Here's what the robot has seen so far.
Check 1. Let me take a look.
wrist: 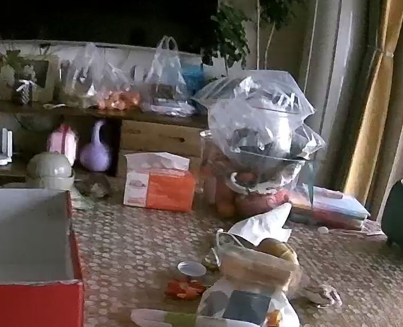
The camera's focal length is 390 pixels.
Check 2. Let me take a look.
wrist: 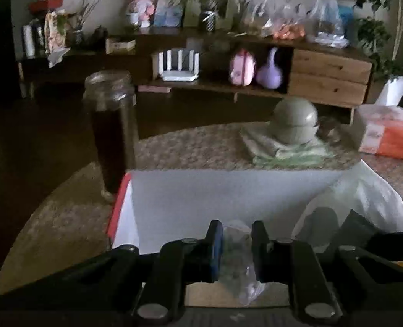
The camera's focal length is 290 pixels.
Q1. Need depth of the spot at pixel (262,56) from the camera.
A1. Estimated at 1.64 m.

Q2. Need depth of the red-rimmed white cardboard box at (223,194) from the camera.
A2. Estimated at 0.30 m.

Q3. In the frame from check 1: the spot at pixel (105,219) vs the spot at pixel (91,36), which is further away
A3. the spot at pixel (91,36)

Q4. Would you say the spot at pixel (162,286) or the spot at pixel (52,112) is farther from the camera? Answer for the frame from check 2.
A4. The spot at pixel (52,112), by depth.

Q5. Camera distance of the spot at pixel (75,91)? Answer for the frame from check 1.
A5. Estimated at 1.79 m.

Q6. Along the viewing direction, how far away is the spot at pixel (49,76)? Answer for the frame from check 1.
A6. Roughly 1.97 m.

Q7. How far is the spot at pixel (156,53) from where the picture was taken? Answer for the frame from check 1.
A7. 1.96 m from the camera.

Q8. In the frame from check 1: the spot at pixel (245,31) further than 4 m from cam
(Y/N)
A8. N.

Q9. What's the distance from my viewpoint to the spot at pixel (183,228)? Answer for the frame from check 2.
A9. 0.32 m or so.

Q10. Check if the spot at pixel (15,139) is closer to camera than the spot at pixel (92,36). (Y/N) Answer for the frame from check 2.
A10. Y.

